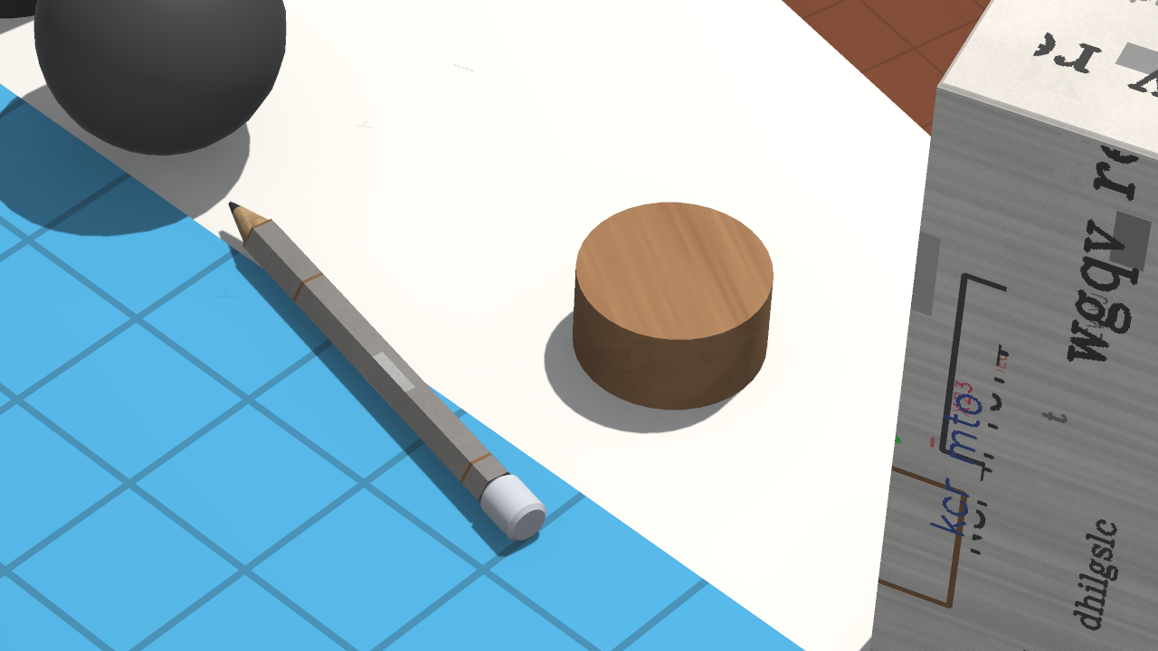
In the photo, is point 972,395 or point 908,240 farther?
point 908,240

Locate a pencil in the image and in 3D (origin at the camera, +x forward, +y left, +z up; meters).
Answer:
[392, 377], at (1.018, 0.040, -0.011)

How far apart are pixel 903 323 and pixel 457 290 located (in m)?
0.099

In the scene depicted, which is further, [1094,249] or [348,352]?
[348,352]

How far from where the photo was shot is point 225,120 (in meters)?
1.056

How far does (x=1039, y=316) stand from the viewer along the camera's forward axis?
2.865 ft

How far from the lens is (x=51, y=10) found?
105.0cm

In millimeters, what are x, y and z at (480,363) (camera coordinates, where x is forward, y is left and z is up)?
(1037, 22, -8)

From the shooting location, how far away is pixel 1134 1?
2.837ft

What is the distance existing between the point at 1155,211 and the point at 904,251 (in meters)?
0.226

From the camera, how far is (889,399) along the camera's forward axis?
3.393 ft

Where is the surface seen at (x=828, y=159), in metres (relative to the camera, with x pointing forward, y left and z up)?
(1.088, -0.057, 0.038)

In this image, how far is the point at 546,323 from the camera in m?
1.047

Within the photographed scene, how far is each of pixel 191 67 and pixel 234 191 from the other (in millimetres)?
42

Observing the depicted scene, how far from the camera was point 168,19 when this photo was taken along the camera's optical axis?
40.89 inches

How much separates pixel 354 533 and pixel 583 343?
0.071 meters

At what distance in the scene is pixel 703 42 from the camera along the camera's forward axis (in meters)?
1.116

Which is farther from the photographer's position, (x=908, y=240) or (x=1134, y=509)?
(x=908, y=240)
